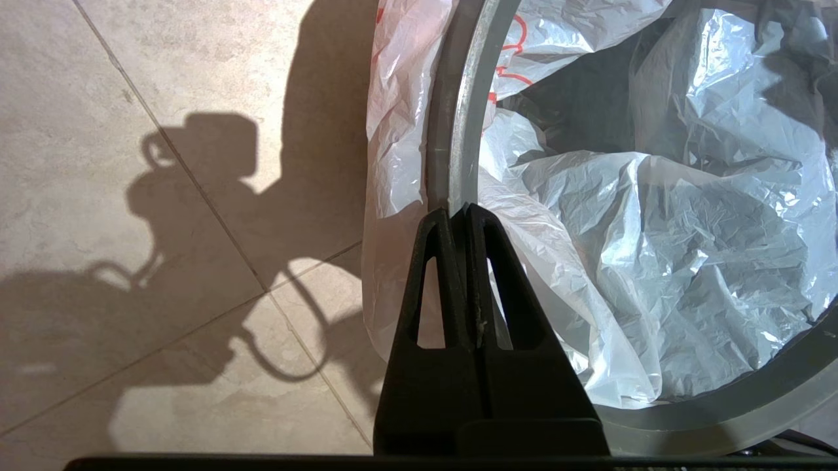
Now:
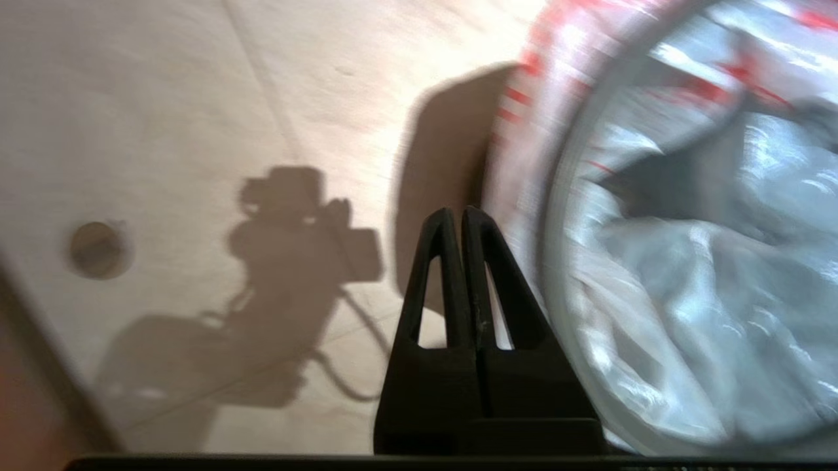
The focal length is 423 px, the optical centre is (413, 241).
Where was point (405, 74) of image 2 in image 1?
out of view
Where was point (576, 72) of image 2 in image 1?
out of view
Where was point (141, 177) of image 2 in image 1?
out of view
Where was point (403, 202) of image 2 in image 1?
[289, 148]
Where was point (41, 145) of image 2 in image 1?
out of view
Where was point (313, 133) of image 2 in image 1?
[153, 62]
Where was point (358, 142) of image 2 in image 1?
[219, 73]
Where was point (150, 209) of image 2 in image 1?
out of view
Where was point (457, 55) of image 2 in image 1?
out of view
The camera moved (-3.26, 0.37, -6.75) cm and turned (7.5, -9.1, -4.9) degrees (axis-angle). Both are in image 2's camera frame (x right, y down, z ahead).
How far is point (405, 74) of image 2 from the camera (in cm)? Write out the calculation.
Match in image 1: out of view, so can't triangulate
Depth ≈ 44.7 cm
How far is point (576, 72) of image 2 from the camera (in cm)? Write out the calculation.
Match in image 1: out of view, so can't triangulate
Depth ≈ 18.3 cm
